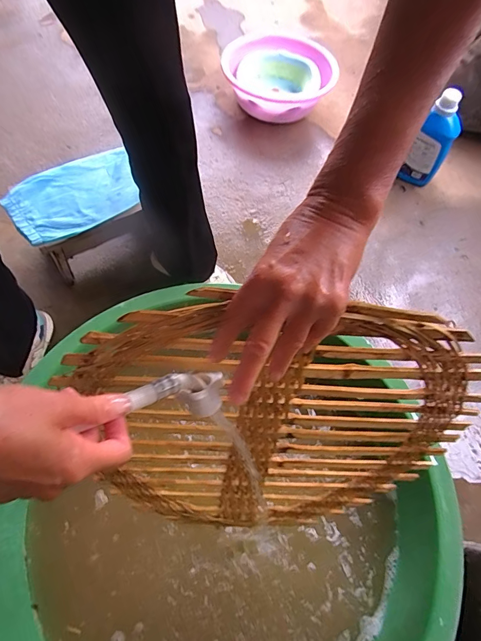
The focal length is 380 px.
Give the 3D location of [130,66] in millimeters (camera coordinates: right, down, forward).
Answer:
(-149, -347, 515)

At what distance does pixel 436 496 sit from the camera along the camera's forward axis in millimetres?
623

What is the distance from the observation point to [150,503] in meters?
0.557

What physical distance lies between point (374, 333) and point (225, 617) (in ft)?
1.802

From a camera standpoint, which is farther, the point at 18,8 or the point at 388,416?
the point at 18,8

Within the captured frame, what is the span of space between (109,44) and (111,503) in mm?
691

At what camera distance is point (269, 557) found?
2.101 feet

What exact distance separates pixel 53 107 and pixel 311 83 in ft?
2.891

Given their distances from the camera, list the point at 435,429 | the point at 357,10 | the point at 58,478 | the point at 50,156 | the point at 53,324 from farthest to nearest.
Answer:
the point at 357,10 > the point at 50,156 > the point at 53,324 > the point at 435,429 > the point at 58,478

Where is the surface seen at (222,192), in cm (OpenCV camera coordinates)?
(-5.5, -38.3, 113.5)

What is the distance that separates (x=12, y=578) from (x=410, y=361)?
0.641 m

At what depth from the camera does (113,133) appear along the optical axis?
1.211m

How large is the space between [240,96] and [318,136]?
295 mm

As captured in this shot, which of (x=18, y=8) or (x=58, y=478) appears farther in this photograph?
(x=18, y=8)

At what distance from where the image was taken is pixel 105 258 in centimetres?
98.7

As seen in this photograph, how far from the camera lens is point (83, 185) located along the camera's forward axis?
841mm

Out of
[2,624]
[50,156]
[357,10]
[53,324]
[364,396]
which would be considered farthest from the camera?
[357,10]

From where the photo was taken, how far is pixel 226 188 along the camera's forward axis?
1.148 metres

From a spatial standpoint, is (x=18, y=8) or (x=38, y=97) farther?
(x=18, y=8)

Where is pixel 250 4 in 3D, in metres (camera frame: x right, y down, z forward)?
(0.044, -1.475, 1.767)

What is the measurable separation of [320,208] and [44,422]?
232 mm

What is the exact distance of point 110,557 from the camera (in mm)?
612

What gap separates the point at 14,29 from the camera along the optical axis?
5.063 feet
